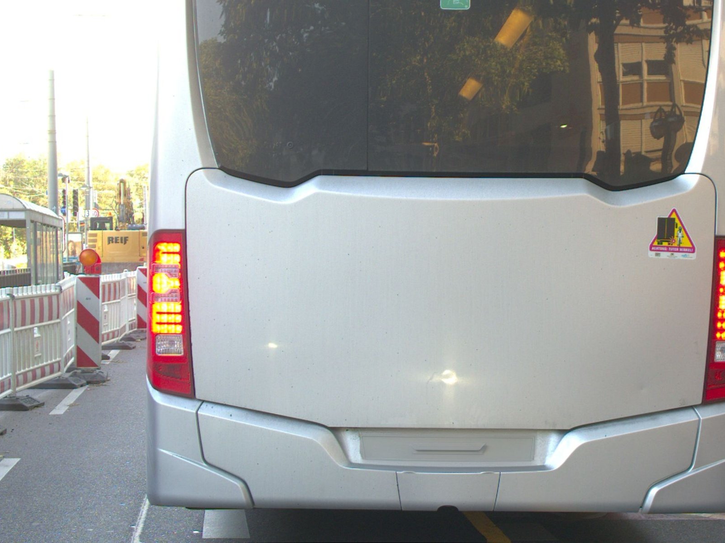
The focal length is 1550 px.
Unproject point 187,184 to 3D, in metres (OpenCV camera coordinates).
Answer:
(-0.70, -0.35, 6.25)

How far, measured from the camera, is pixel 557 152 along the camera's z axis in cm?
626

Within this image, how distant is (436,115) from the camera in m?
6.27

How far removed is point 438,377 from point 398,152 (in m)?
0.92

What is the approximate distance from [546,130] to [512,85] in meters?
0.23

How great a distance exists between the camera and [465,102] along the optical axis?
246 inches

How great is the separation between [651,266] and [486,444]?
0.98 meters

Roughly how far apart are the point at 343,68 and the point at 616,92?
1105 mm

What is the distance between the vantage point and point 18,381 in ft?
46.4

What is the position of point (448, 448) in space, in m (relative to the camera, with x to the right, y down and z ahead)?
(0.35, 0.71, 6.27)

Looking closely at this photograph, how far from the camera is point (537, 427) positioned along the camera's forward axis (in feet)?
20.6

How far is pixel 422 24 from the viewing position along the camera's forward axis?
6.28 metres

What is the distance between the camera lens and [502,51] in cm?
625

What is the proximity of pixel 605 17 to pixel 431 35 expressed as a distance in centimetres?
72

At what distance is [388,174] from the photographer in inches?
248

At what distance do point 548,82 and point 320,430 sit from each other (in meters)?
1.68

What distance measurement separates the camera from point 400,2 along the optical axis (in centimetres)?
626

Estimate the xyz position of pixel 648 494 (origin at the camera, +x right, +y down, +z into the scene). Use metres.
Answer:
(1.15, 0.90, 6.26)
